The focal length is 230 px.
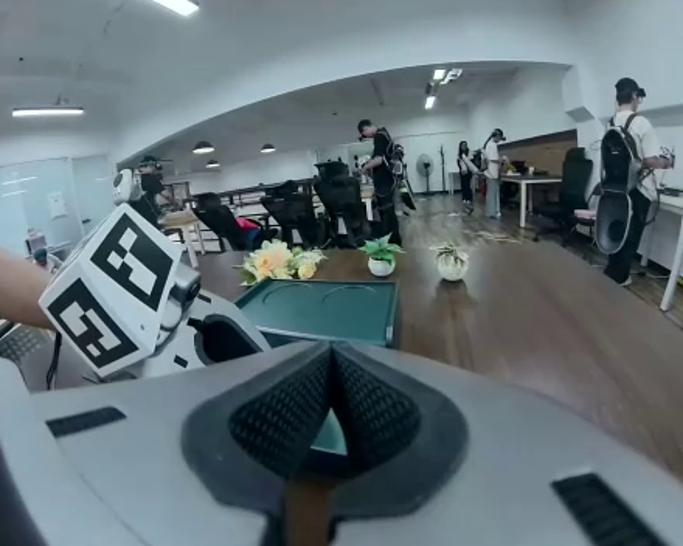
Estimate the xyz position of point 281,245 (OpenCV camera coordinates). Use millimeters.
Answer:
(-159, -70, 607)

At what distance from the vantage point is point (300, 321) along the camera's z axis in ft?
1.023

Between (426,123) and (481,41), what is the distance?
9.891 ft

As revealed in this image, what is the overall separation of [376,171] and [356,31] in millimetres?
1699

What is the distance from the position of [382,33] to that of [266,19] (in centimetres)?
158.7

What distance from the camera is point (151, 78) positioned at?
8.051 ft

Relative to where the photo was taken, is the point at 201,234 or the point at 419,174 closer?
the point at 201,234

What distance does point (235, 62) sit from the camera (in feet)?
7.246

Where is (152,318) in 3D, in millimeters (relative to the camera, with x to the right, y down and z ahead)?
(-114, 32, 122)

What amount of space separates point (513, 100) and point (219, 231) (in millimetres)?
5125

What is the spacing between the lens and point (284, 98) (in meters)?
2.479

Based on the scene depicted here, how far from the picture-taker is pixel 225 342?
0.686ft

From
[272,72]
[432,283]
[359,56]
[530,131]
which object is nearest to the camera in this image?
[432,283]

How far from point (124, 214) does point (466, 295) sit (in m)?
0.510

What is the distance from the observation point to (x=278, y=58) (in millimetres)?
2098

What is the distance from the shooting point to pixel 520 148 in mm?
3302

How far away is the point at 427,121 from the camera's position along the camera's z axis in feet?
14.168

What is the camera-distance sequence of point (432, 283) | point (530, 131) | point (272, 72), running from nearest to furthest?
point (432, 283) → point (272, 72) → point (530, 131)

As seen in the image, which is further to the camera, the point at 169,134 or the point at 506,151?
the point at 506,151

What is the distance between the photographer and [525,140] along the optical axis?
304.3 cm

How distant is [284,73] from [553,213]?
3760 millimetres

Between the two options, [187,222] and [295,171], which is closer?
[187,222]

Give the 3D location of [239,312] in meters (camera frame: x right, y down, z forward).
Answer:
(-0.102, 0.042, 0.228)
